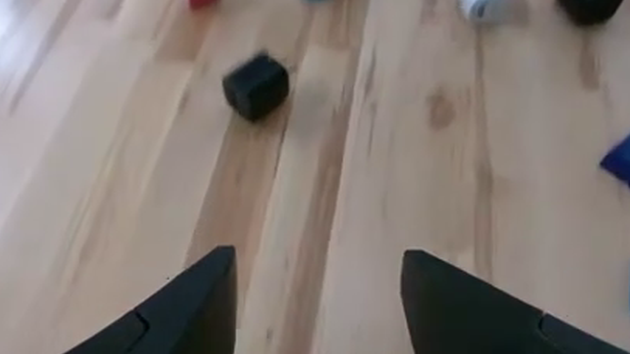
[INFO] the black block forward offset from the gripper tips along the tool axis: 0.26 metres
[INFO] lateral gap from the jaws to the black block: left: 0.02 metres
